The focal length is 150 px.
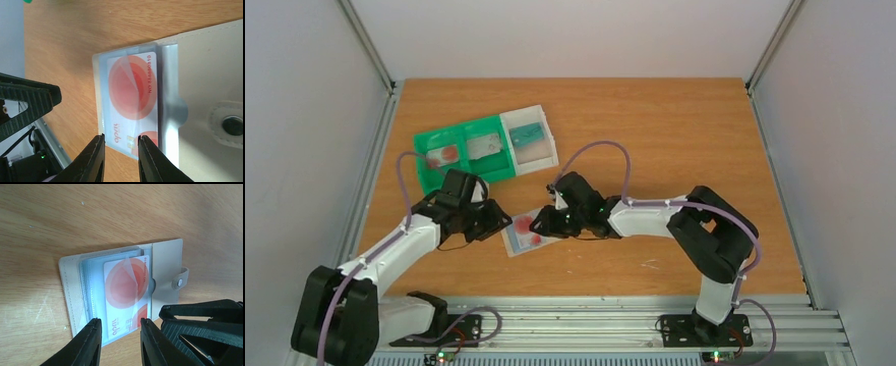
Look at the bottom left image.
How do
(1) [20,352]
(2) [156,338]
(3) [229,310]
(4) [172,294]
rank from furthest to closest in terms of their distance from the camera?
(4) [172,294], (3) [229,310], (1) [20,352], (2) [156,338]

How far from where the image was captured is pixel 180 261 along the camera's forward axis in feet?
0.680

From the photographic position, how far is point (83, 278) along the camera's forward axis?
0.431ft

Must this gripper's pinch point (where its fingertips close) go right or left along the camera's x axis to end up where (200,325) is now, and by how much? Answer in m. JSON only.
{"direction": "right", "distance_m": 0.066}

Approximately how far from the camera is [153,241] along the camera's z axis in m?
0.173

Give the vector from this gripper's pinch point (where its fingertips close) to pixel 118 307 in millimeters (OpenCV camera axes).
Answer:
(-2, 1, 59)

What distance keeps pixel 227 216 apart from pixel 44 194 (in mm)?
288

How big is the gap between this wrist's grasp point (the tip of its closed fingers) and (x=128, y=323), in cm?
7.8

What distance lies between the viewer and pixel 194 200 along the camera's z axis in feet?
0.643

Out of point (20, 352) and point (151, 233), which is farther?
point (151, 233)

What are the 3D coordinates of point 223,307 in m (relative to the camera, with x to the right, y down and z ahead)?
(0.102, 0.033, 0.146)

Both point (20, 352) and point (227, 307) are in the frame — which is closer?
point (20, 352)

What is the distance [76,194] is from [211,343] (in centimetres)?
19.3

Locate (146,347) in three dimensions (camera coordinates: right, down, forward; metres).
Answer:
(0.015, 0.042, 0.084)

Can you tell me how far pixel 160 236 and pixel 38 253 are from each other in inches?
5.14

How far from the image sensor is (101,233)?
0.134 metres

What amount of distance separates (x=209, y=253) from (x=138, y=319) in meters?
0.173

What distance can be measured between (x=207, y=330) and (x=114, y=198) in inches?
5.41

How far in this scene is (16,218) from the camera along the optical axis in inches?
3.86

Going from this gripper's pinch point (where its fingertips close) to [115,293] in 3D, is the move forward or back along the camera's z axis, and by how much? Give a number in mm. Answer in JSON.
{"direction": "forward", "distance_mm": 52}

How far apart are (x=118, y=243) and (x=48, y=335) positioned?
0.106 meters

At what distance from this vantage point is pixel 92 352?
0.080 metres

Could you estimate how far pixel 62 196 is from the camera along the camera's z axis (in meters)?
0.110

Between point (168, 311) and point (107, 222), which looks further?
point (168, 311)

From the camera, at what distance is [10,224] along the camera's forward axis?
0.318ft

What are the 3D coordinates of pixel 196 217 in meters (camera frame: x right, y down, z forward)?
(0.107, -0.079, 0.207)

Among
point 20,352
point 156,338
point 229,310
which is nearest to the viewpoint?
point 156,338
